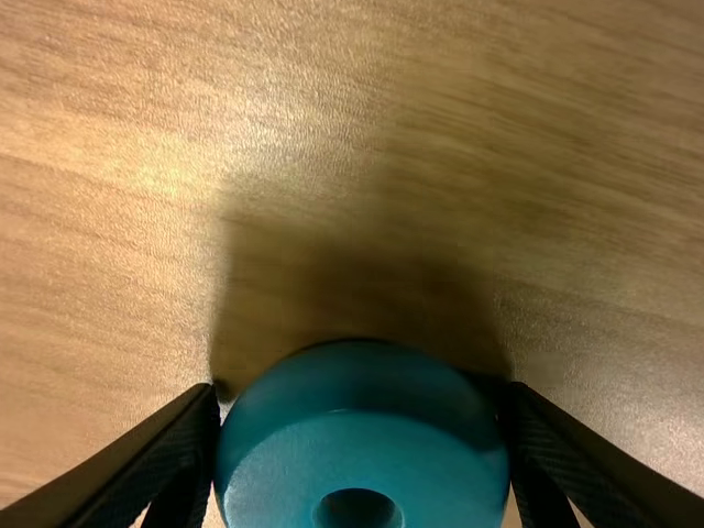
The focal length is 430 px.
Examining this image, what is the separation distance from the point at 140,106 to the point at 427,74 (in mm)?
47

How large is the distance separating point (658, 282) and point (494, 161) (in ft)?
0.134

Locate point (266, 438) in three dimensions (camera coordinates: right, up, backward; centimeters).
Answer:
(-1.5, -3.0, -7.4)

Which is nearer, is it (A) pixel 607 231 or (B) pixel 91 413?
(A) pixel 607 231

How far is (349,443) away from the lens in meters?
0.074

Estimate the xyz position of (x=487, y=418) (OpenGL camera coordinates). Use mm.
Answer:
(25, -30, -82)

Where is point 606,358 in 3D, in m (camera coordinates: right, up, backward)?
(0.052, -0.020, -0.089)

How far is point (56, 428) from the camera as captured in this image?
0.103 meters

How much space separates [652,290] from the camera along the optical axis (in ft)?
0.268

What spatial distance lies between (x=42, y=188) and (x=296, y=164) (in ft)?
0.153

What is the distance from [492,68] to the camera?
6.6cm

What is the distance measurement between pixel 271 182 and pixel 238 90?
1.5 centimetres

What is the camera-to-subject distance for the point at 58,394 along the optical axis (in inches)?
3.87

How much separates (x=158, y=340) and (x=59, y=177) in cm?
3.7

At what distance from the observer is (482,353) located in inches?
3.52

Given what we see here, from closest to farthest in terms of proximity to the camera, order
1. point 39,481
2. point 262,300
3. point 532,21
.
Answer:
point 532,21 → point 262,300 → point 39,481

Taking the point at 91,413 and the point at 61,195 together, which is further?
the point at 91,413

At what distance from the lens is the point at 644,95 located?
6.7cm

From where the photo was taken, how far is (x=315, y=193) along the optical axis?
7.6cm

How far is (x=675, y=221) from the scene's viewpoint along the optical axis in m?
0.076

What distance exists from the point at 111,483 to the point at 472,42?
81 millimetres

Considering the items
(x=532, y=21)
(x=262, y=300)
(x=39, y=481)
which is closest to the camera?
(x=532, y=21)
